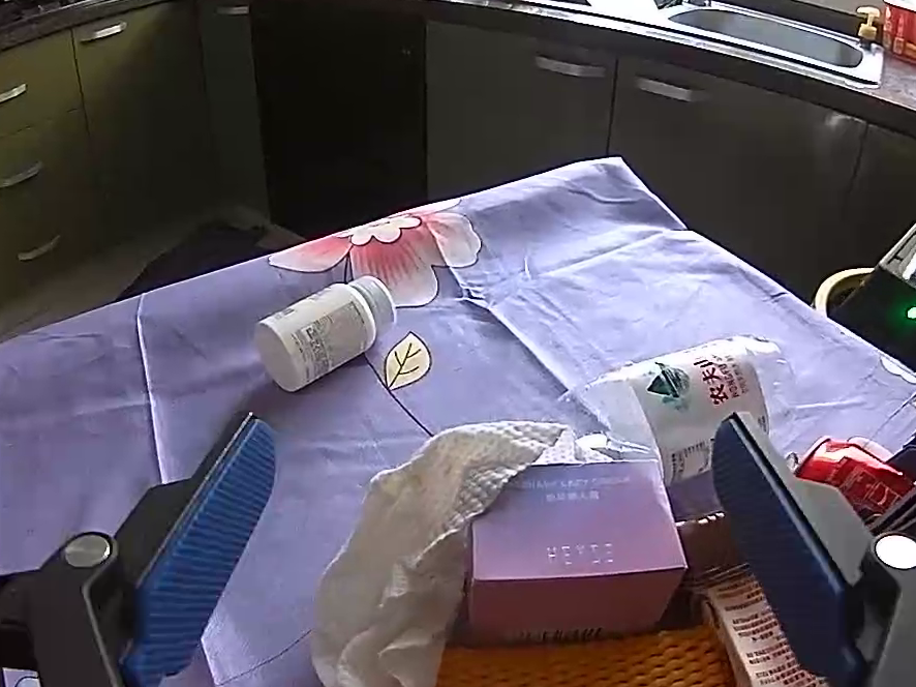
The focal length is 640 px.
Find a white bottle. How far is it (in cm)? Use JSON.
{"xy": [328, 328], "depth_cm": 36.9}
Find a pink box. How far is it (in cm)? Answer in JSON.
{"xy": [575, 547], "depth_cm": 21.0}
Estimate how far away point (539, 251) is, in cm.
51.5
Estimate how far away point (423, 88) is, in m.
1.239
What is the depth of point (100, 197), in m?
1.544
